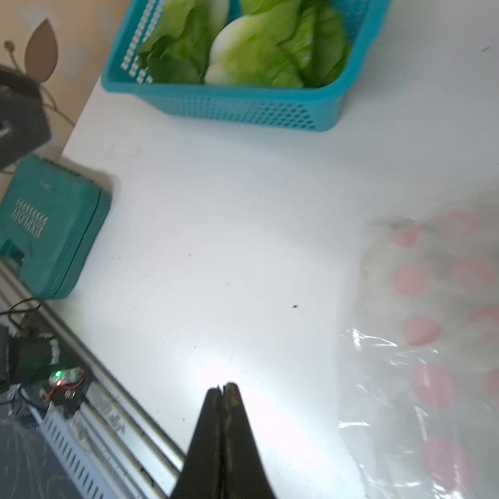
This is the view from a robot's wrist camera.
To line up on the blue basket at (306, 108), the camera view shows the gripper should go up.
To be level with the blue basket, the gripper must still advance 254 mm.
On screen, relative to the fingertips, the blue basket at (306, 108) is higher.
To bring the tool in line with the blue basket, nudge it right.
